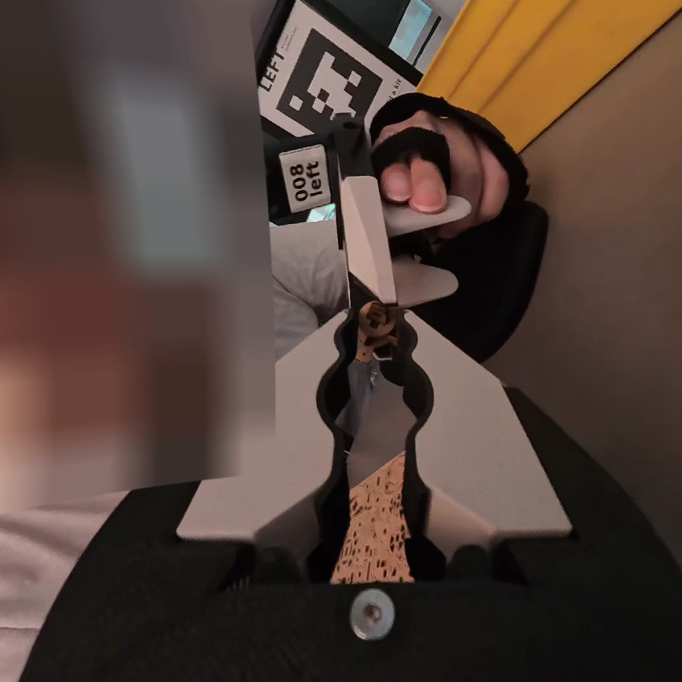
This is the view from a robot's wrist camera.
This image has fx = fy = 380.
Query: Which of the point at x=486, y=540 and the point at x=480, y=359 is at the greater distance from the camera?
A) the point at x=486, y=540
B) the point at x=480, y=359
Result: B
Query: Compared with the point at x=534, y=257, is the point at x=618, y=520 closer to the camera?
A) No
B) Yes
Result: B
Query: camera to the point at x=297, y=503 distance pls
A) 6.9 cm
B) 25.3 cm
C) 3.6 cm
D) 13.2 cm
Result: A
